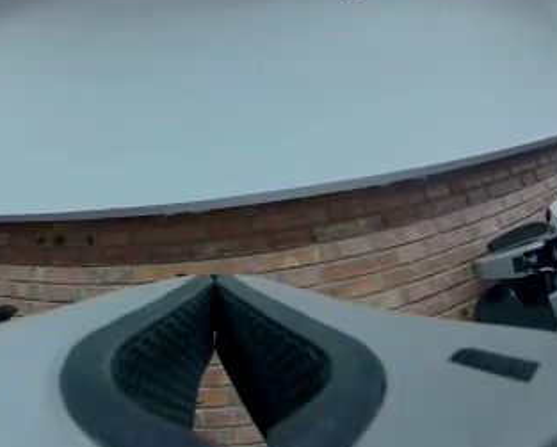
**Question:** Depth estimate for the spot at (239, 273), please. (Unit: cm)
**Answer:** Approximately 79.3 centimeters

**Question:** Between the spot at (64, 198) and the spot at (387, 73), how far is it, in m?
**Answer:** Approximately 1.162 meters

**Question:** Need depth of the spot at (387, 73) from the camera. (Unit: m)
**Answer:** Approximately 0.879 meters

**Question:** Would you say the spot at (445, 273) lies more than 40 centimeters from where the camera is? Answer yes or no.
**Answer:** Yes

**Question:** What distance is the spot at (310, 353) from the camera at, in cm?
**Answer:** Approximately 7.5 centimeters

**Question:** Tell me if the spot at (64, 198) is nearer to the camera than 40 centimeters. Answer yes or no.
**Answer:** No

